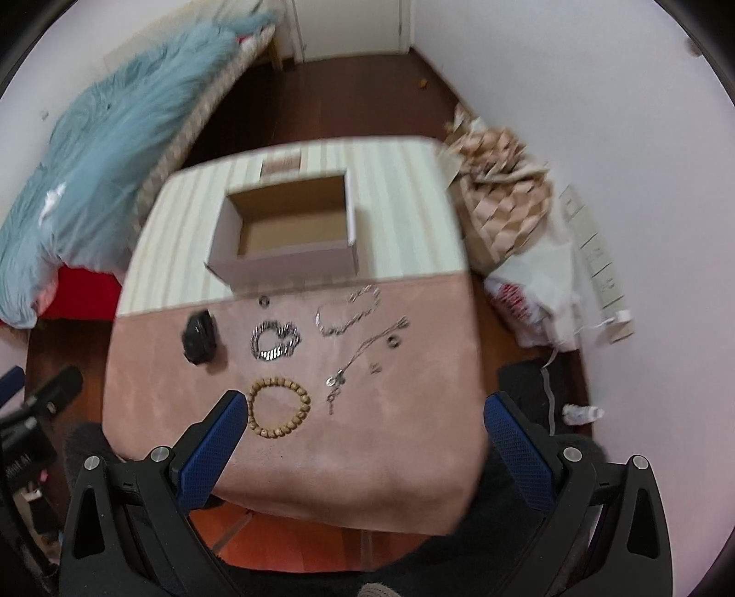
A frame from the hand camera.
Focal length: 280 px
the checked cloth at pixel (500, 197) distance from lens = 70.5cm
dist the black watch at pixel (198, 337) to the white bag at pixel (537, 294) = 68.4cm
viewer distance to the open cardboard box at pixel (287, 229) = 38.8cm
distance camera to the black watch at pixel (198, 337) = 29.1cm
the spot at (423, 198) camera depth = 40.1cm
